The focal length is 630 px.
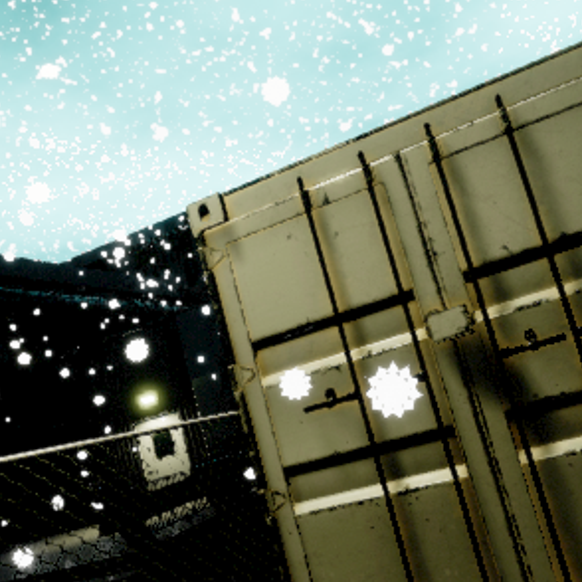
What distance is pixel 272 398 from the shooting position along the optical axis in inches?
138

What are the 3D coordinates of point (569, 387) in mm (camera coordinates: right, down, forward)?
(1311, 453, 2869)

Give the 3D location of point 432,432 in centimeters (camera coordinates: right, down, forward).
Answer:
(72, 72, 313)

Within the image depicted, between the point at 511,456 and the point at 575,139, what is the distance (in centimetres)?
155

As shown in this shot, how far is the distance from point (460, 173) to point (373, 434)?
1.40m

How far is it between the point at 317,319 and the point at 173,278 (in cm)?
3502

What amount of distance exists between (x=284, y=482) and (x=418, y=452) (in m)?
0.77

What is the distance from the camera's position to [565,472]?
284 centimetres

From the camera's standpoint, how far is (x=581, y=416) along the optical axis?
2862 millimetres

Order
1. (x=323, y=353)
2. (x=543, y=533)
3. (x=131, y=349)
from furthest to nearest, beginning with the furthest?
1. (x=131, y=349)
2. (x=323, y=353)
3. (x=543, y=533)

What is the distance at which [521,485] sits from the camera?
2911mm

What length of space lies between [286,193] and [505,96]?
1257 millimetres

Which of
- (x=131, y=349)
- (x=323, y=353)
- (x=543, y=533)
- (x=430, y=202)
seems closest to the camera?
(x=543, y=533)

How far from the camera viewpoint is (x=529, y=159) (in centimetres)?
303

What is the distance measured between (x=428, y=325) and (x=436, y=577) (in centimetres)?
126

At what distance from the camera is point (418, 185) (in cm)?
324

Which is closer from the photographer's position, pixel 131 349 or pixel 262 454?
pixel 262 454

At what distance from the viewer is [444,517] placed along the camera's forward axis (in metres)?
3.06

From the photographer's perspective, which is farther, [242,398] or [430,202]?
[242,398]

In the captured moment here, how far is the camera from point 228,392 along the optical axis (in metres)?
17.1

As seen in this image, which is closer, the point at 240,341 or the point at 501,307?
the point at 501,307

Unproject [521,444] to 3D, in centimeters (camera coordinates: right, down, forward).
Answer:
(112, 75, 296)

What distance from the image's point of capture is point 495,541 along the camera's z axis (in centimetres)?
294
